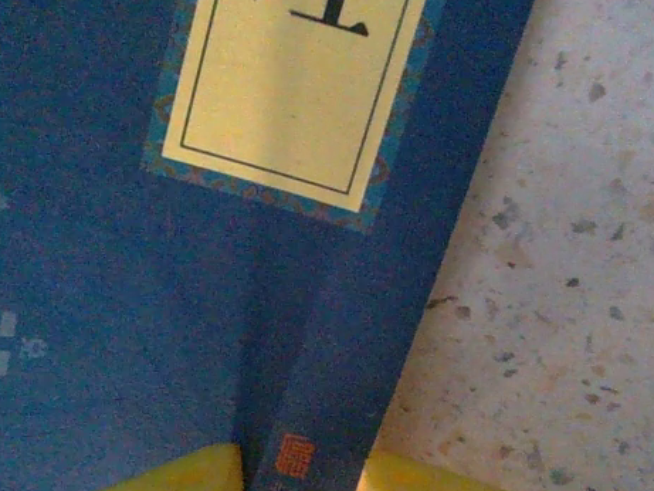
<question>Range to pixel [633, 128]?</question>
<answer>8.0 cm</answer>
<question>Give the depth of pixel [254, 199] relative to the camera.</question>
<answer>8.2 cm</answer>
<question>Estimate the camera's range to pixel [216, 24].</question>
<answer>7.8 cm</answer>
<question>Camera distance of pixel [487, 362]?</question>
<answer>8.7 cm</answer>
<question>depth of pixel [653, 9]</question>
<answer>7.9 cm</answer>
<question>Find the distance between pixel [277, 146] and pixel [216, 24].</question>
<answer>1.9 cm</answer>
